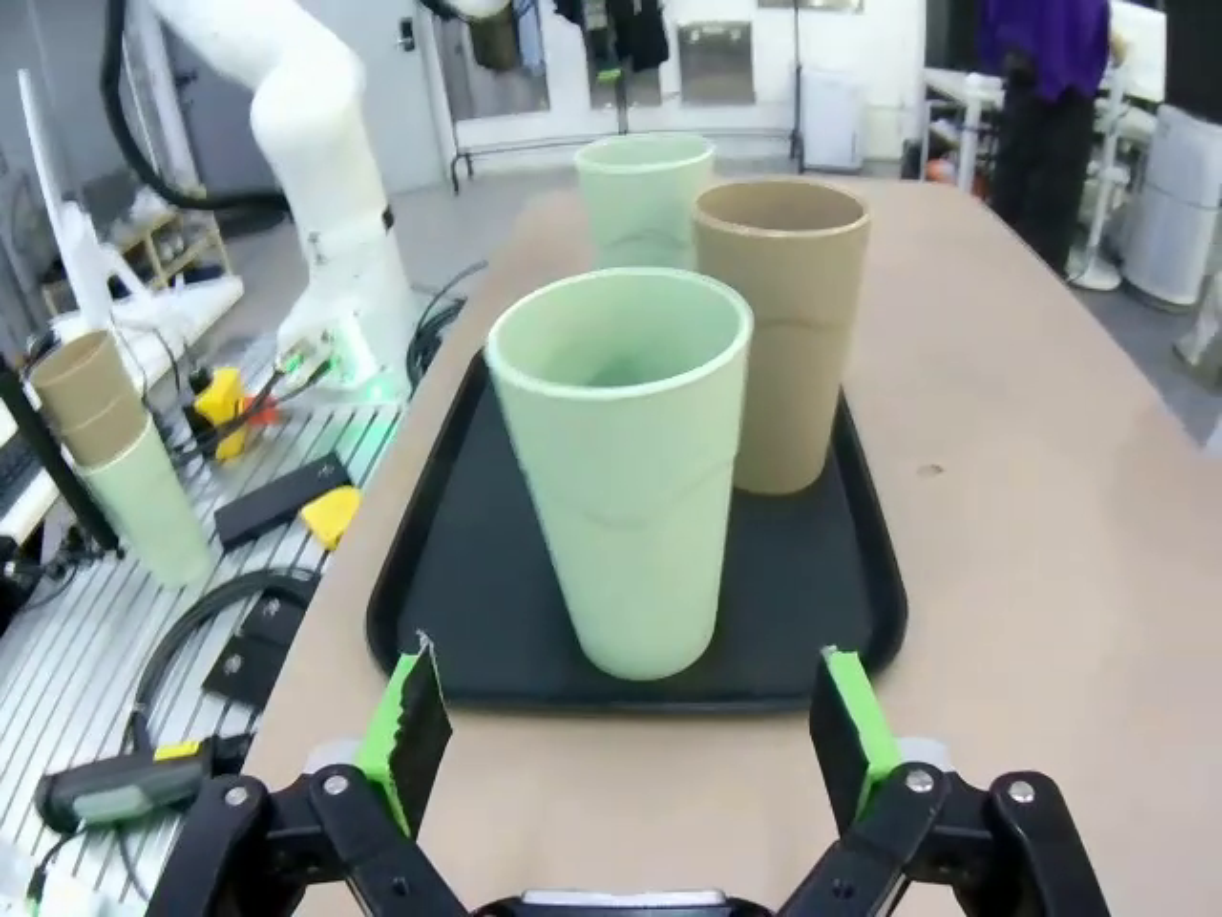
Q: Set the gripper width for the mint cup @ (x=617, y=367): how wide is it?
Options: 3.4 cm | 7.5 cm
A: 7.5 cm
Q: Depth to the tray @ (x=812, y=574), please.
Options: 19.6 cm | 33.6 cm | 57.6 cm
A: 33.6 cm
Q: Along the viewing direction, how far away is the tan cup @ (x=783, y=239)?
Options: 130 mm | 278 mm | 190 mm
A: 278 mm
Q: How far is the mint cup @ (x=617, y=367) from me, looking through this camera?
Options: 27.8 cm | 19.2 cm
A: 27.8 cm
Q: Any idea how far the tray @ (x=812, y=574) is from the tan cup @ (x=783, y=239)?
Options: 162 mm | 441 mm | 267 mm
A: 162 mm
